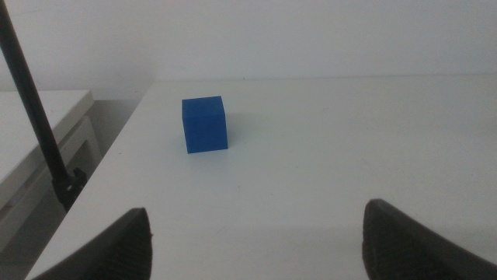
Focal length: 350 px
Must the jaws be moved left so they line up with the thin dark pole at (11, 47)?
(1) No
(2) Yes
(2) Yes
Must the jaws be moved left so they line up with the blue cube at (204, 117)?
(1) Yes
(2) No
(1) Yes
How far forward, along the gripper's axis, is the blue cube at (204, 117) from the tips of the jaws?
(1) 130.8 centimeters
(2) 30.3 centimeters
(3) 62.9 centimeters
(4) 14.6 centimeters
(2) 30.3 centimeters
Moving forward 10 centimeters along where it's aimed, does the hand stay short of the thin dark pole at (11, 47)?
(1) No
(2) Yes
(2) Yes
